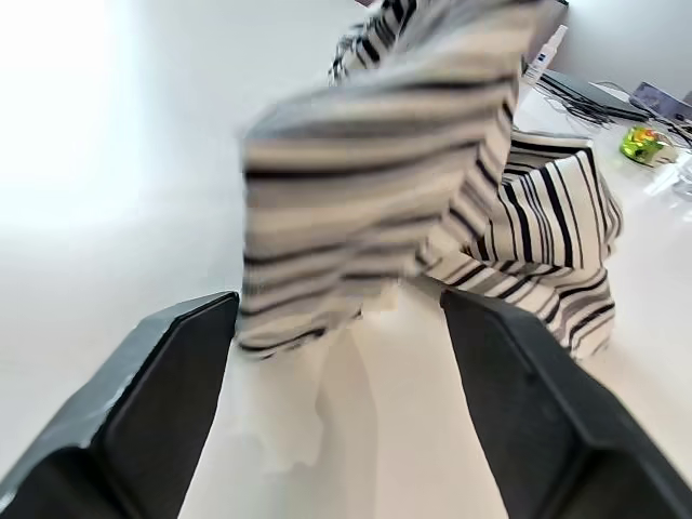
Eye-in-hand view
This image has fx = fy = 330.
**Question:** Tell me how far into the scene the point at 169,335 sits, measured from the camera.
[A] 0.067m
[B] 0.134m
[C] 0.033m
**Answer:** A

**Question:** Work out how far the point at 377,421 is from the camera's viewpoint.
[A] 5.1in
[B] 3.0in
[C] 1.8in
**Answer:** A

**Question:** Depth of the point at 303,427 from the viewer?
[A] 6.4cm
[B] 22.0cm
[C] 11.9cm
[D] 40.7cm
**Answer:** C

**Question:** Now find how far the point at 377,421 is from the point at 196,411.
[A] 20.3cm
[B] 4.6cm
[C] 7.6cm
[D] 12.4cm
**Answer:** C

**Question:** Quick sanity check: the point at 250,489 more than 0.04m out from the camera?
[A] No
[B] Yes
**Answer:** B

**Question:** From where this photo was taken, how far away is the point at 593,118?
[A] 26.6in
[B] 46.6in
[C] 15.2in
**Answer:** A

